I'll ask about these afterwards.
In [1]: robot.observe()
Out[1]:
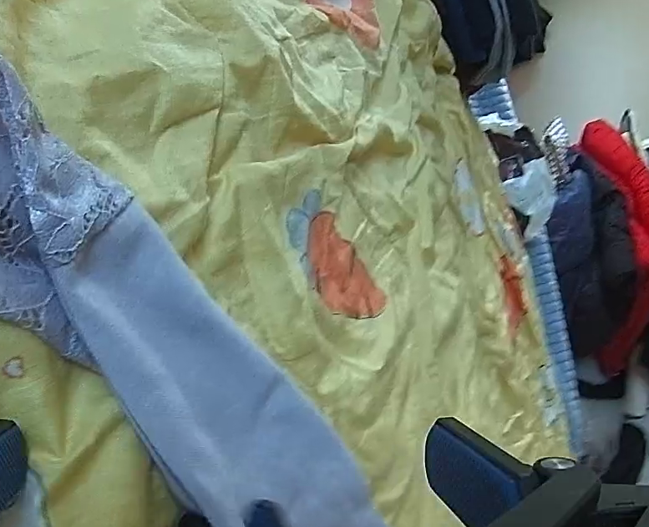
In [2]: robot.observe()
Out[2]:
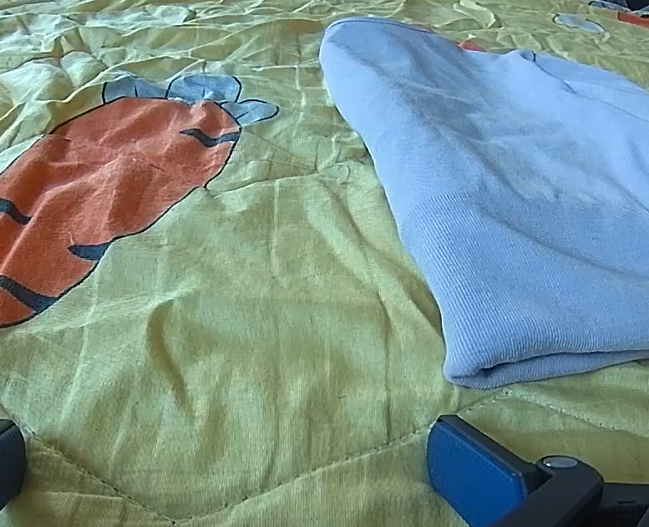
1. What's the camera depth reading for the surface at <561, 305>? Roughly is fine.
It's roughly 7 in from the lens.
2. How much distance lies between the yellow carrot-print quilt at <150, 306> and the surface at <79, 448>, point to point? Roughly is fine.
Straight line: 2 in.
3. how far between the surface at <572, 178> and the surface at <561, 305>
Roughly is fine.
Estimated: 3 in.
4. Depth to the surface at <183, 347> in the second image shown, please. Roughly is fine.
7 in.
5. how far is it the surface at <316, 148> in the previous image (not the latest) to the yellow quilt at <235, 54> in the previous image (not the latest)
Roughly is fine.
Just about 3 in.
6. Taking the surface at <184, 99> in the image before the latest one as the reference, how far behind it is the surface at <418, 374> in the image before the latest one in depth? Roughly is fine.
by 6 in
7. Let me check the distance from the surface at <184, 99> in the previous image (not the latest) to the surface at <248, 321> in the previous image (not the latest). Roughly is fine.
3 in or so.
